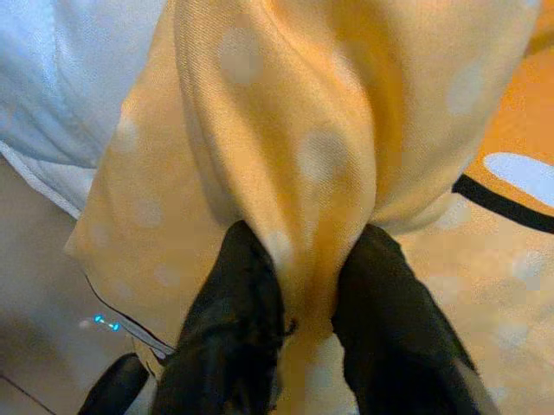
> Along the camera's optical axis, how much farther is the point at (496, 305) than the point at (275, 184)? Answer in metres.
0.033 m
> What is the true 3D distance from the point at (103, 160) to the point at (277, 25)? Answer in metres.
0.084 m
> I need the actual distance from the point at (496, 305) to the point at (386, 92), not the on-screen one. Answer in metres.
0.079 m
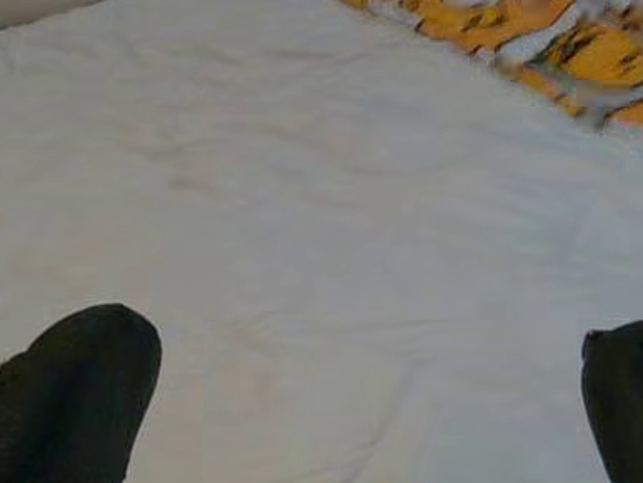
> Along the camera's optical axis, how much farther is the point at (184, 57) than the point at (610, 438)? Answer in metres.
0.786 m
> What is the true 3D distance from the point at (184, 57) to the point at (340, 410)? Answer in metres.
0.631 m
> I need the actual distance from the point at (613, 225) to the point at (610, 438), not the on-screen one. Answer in metres.
0.421 m
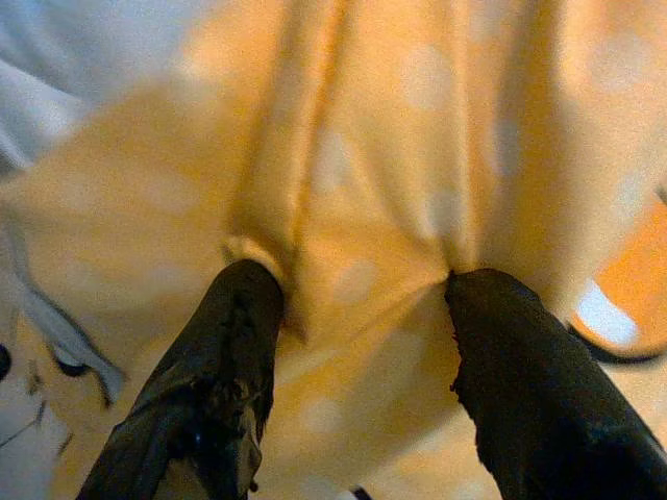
> Along the camera's optical axis, how much farther is the point at (450, 428) than the point at (518, 310)? Answer in metres.
0.032 m
> What is the true 3D distance from the point at (518, 310) to the point at (351, 97)? Answer in metres.
0.050 m
> I need the actual distance from the point at (371, 121) to the point at (128, 152), not the on-screen one. Answer in metres.
0.058 m
